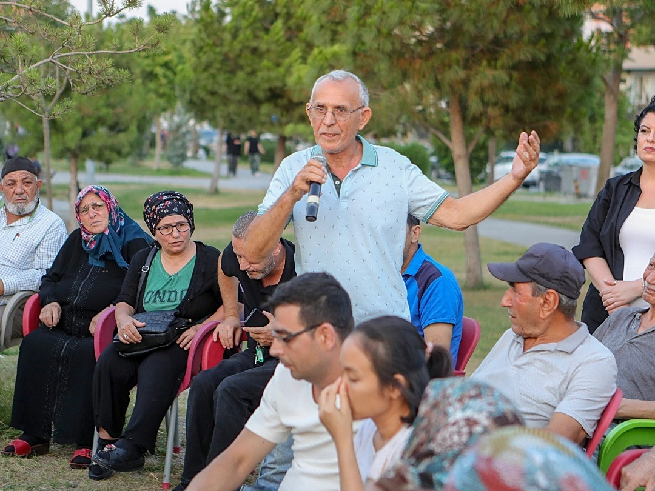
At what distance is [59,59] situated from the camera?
27.7 feet

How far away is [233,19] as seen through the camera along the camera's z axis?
20.4 metres

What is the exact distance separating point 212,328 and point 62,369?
1049mm

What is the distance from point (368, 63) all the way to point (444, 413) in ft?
27.4

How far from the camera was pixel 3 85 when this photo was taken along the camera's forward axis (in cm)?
576

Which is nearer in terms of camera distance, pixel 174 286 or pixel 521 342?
pixel 521 342

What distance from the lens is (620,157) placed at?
1523 inches

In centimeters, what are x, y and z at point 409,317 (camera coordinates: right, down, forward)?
(35, 31, 386)

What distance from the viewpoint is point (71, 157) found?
57.1ft

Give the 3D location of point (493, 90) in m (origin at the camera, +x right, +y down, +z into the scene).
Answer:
(1.82, -1.71, 9.85)

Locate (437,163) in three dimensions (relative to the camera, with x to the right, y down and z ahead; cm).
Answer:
(444, -329, 3619)

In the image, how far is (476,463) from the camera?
1873 millimetres

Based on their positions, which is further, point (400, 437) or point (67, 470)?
point (67, 470)

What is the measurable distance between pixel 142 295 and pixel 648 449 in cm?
290

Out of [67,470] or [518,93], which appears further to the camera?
[518,93]

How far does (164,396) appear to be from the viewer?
4810 millimetres

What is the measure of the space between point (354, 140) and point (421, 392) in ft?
4.66

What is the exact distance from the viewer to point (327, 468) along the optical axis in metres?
3.03

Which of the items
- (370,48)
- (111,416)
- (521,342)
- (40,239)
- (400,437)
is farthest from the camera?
(370,48)

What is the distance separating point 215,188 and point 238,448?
2523cm

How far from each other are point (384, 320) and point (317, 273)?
21.0 inches

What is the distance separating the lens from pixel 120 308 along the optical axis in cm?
504

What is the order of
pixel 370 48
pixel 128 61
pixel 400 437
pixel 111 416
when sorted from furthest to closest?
1. pixel 128 61
2. pixel 370 48
3. pixel 111 416
4. pixel 400 437
